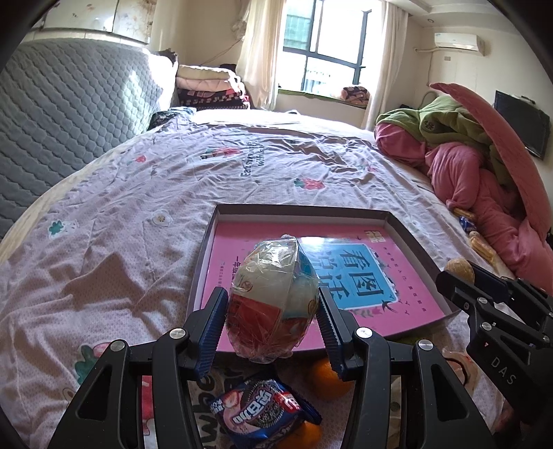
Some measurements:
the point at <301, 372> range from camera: 6.1 inches
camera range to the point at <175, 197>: 13.6 inches
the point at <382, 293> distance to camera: 8.9 inches
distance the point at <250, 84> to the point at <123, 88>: 69.0 inches
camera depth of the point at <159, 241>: 10.4 inches
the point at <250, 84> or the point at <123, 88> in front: The point at <123, 88>
